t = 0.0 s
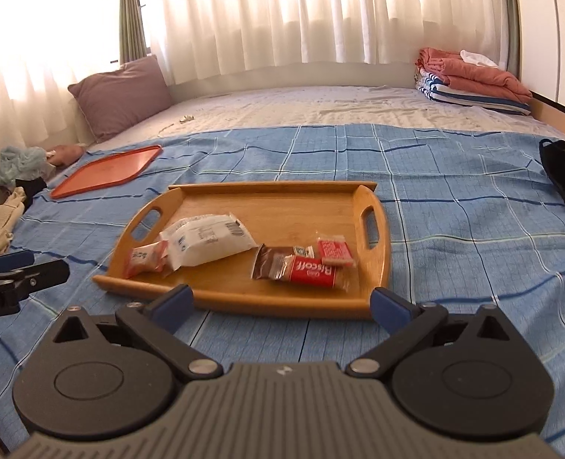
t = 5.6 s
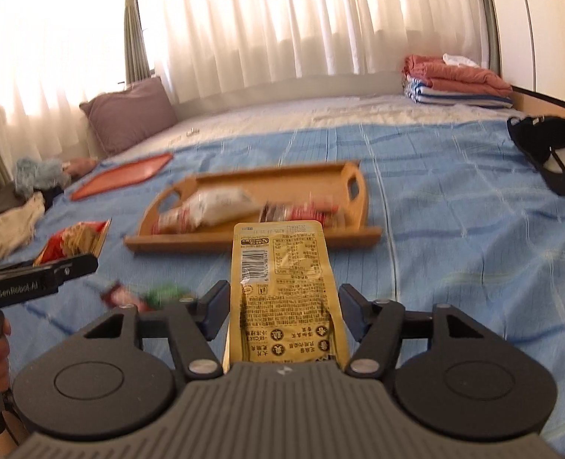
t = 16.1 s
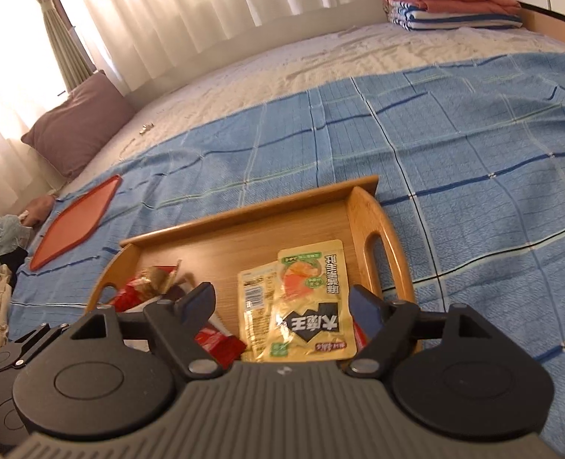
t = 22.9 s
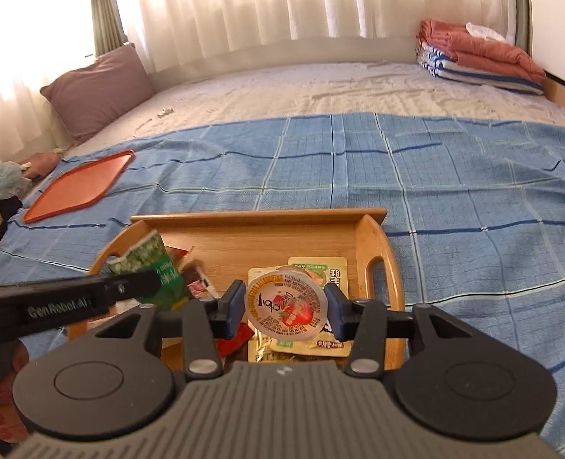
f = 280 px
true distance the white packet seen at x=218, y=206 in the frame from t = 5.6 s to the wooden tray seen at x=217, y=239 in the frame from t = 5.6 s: 6.7cm
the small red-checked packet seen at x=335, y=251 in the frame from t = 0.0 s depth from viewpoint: 31.4cm
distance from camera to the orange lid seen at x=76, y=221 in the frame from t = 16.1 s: 60.7cm
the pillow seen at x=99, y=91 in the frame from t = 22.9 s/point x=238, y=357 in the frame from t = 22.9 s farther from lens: The pillow seen at x=99, y=91 in the frame from t = 22.9 s
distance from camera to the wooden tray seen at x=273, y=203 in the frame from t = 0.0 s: 44.7cm
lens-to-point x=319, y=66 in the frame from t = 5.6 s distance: 144.2cm
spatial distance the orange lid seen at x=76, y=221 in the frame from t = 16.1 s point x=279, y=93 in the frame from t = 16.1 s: 65.0cm
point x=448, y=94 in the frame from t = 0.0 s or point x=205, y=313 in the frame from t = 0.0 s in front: Point x=205, y=313 in the frame from t = 0.0 s
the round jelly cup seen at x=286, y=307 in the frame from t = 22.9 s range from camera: 13.0cm
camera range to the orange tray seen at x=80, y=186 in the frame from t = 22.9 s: 60.4cm
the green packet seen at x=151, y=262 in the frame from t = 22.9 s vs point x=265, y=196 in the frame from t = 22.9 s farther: Point x=265, y=196 in the frame from t = 22.9 s
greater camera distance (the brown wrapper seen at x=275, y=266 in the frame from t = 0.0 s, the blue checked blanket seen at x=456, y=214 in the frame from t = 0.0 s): The blue checked blanket
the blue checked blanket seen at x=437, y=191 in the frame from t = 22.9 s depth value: 36.8cm
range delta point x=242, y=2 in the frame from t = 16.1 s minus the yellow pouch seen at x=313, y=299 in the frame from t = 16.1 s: 78.1cm
